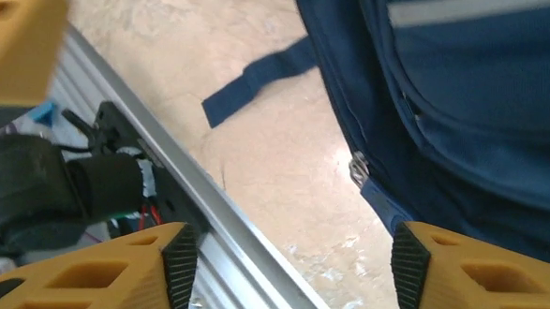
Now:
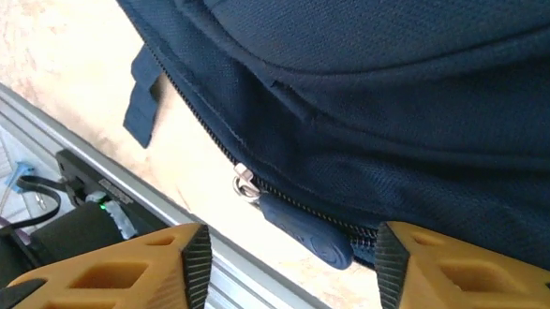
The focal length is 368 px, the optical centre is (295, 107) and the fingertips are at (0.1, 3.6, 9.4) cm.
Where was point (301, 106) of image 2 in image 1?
[419, 136]
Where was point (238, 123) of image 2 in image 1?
[366, 127]
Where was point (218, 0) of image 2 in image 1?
[412, 62]
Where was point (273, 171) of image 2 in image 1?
[381, 165]
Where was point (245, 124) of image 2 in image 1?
[371, 130]
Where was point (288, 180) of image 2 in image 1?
[389, 174]
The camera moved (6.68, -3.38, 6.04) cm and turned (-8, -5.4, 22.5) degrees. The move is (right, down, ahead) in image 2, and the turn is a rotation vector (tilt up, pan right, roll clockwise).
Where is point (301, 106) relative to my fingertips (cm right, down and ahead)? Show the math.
Same point in image 1: (419, 136)
Lens distortion: small
With the camera's turn undone = (419, 136) rotated by (8, 5.4, -22.5) degrees = (451, 27)
Parallax in x = 451 - 301 = 150 px
Pixels from centre = 451 - 295 = 156 px
Depth = (focal length * move right - pixels from centre * move ahead) / parallax = (368 * 6.68 - 156 * 6.04) / 150 = (2458.24 - 942.24) / 150 = 1516 / 150 = 10.1 cm
Right of the camera = (x - centre x) * depth / focal length = (301 - 295) * 10.1 / 368 = 0.2 cm
Down from the camera = (y - centre y) * depth / focal length = (106 - 107) * 10.1 / 368 = 0.0 cm
Offset = (right, down, depth) - fingertips = (0.2, 0.0, 10.1) - (0.1, 3.6, 9.4) = (0.1, -3.6, 0.7) cm
Between the fingers? no
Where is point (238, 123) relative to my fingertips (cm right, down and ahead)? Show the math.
Same point in image 1: (366, 127)
Lens distortion: small
With the camera's turn undone = (366, 127) rotated by (8, 5.4, -22.5) degrees = (395, 40)
Parallax in x = 395 - 238 = 157 px
Pixels from centre = 395 - 295 = 100 px
Depth = (focal length * move right - pixels from centre * move ahead) / parallax = (368 * 6.68 - 100 * 6.04) / 157 = (2458.24 - 604) / 157 = 1854.24 / 157 = 11.8 cm
Right of the camera = (x - centre x) * depth / focal length = (238 - 295) * 11.8 / 368 = -1.8 cm
Down from the camera = (y - centre y) * depth / focal length = (123 - 107) * 11.8 / 368 = 0.5 cm
Offset = (right, down, depth) - fingertips = (-1.8, 0.5, 11.8) - (0.1, 3.6, 9.4) = (-1.9, -3.1, 2.4) cm
Between the fingers? no
